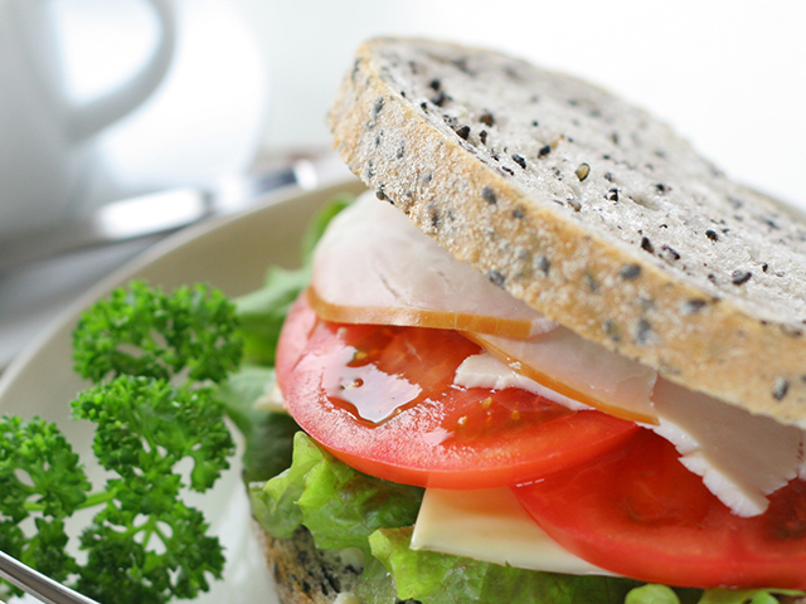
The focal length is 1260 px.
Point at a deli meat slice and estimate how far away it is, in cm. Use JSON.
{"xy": [407, 278], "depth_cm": 23.8}
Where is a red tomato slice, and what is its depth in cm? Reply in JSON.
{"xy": [425, 409], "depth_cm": 21.9}
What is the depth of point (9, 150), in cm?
32.6
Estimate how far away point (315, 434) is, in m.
0.226
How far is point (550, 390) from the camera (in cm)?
21.5
